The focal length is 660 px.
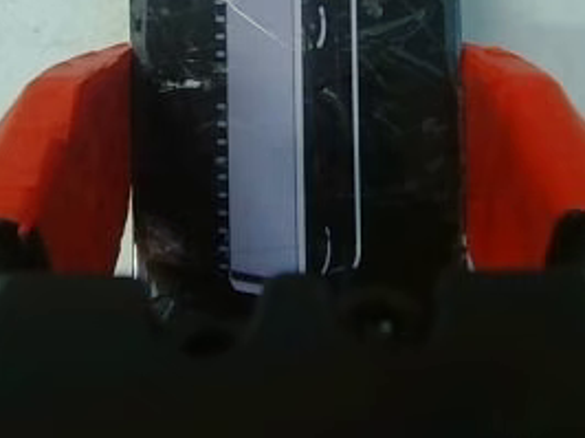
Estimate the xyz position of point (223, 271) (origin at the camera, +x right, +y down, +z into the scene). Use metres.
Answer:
(-0.012, 0.009, 0.115)

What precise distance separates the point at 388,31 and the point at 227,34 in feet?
0.090

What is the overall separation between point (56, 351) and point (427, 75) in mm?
75

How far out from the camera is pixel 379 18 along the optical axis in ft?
0.349

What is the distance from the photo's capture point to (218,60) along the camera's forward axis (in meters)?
0.112

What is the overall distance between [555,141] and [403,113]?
27mm

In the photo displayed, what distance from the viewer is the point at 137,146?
0.117 meters

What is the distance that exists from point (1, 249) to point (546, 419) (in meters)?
0.060

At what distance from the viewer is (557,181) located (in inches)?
3.30

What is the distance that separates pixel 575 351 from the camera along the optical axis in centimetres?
5.5

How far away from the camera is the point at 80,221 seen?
0.311ft

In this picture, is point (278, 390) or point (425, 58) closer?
point (278, 390)

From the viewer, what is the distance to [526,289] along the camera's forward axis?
0.060 metres

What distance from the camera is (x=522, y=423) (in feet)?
0.167

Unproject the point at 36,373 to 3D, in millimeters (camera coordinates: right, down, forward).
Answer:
(-20, 12, 54)

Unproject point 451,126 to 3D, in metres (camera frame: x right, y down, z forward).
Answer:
(0.026, -0.015, 0.108)

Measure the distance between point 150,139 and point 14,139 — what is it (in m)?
0.030

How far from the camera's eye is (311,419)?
5.1cm

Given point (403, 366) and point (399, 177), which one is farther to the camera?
point (399, 177)

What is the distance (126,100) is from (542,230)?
71mm

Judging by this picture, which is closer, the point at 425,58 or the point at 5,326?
the point at 5,326
